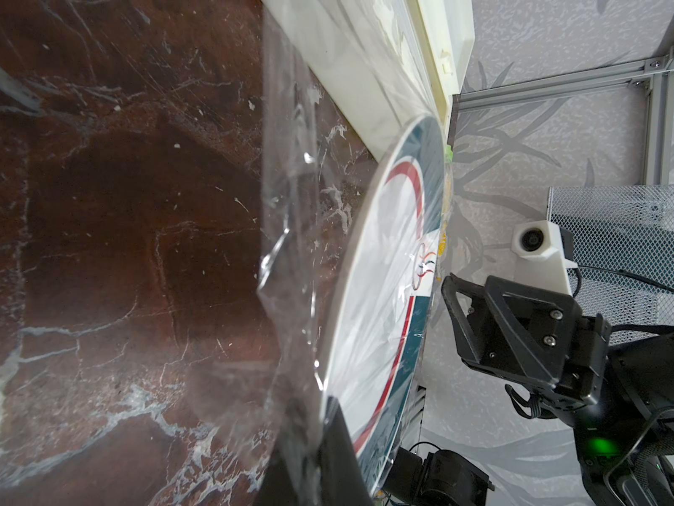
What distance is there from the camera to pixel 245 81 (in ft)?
0.614

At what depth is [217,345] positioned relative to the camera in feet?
0.619

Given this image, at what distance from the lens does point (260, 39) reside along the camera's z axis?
0.638 ft

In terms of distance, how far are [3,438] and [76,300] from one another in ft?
0.179

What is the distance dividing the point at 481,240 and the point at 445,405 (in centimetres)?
40.1

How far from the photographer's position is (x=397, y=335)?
0.171 m

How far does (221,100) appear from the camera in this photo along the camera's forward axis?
17.3 cm

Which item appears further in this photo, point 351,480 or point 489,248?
point 489,248

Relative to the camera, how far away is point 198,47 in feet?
0.515

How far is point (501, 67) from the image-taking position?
0.708m

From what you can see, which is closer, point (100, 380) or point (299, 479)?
point (299, 479)

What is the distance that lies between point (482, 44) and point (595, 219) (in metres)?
0.417

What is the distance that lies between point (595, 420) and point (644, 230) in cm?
47.4

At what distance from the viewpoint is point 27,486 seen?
0.111 meters

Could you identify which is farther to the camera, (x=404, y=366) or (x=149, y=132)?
(x=404, y=366)

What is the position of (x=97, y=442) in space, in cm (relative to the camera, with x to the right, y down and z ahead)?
(-12.0, 8.9, 13.2)

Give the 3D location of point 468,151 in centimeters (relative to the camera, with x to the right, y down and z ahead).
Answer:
(35.4, -26.0, 80.3)
